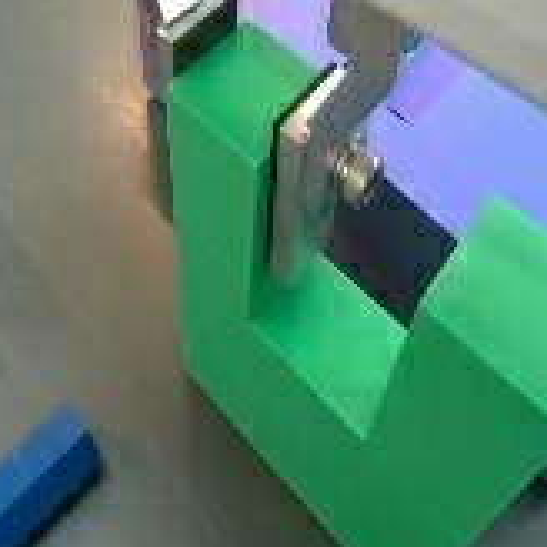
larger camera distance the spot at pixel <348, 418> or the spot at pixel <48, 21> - the spot at pixel <48, 21>
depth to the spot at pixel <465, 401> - 10.8 centimetres
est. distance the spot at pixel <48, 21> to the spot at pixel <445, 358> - 27.9 centimetres
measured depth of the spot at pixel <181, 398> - 19.6 centimetres
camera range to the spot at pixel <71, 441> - 16.2 centimetres
